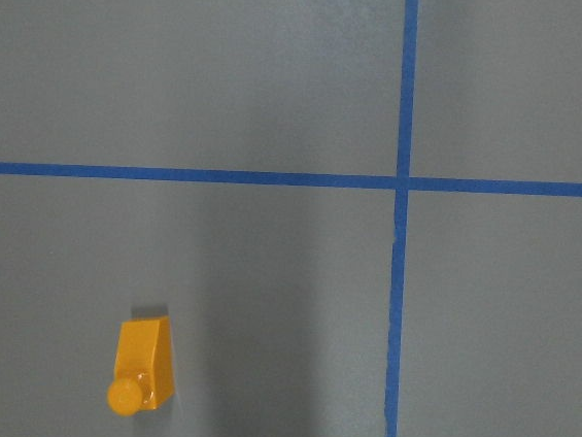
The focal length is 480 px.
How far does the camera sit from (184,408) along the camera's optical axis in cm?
38.6

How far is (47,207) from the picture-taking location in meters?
0.403

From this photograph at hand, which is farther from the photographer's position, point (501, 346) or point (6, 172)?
point (6, 172)

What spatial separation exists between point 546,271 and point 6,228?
0.438 meters

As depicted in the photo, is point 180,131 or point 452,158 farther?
point 180,131

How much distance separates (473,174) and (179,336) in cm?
26.5

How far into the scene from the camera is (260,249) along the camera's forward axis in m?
0.382

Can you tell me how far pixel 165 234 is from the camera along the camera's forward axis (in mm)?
391

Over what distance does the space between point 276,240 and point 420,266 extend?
0.114 meters

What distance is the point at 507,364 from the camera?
1.176 feet

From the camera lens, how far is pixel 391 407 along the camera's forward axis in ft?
1.206

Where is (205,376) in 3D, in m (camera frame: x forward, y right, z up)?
(0.385, -0.069, -0.128)

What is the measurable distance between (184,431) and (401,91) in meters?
0.322

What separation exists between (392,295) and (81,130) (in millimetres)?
289

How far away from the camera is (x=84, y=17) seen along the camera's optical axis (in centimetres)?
40.2

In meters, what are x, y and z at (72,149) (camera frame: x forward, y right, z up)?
(0.402, -0.183, 0.058)

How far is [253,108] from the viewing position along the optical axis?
1.260 feet

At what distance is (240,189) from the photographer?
384mm

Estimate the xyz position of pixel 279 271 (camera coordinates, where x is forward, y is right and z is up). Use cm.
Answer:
(38.0, -0.9, -4.2)

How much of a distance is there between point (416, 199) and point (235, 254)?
0.490ft
